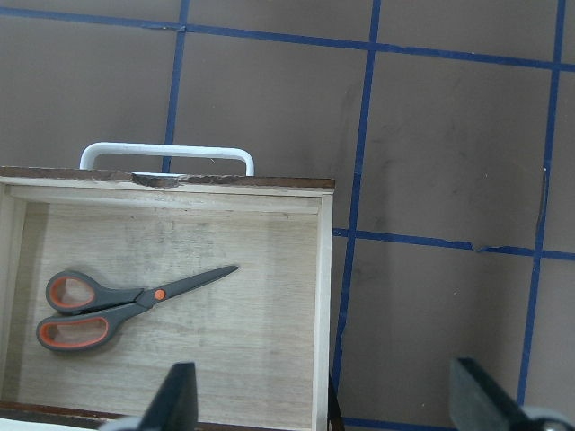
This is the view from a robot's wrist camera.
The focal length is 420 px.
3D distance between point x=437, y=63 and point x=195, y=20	31.2 cm
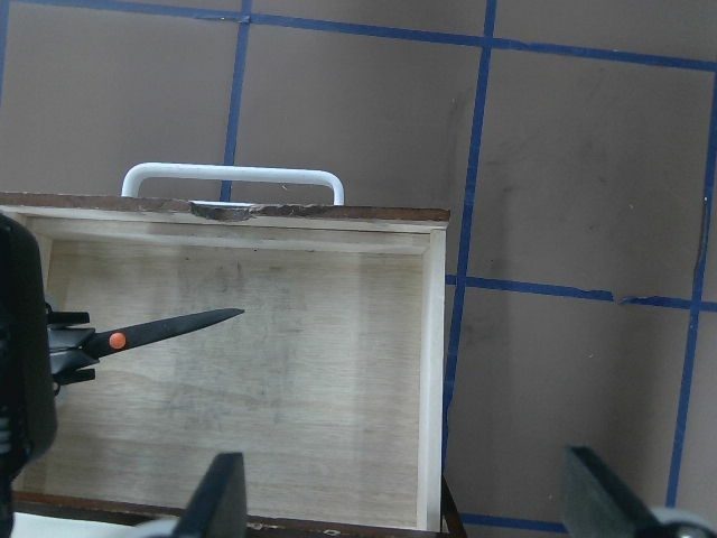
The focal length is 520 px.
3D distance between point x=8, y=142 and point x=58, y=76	8.3 cm
